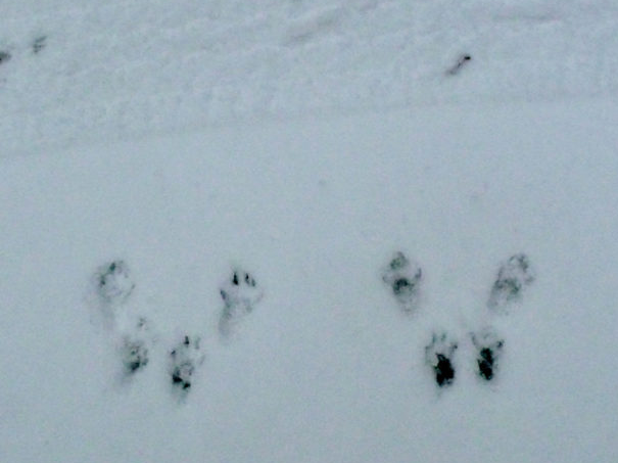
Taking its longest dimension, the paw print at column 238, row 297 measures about 46 millimeters.
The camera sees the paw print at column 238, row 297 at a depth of 765 millimeters.
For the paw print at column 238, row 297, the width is 27 millimeters.
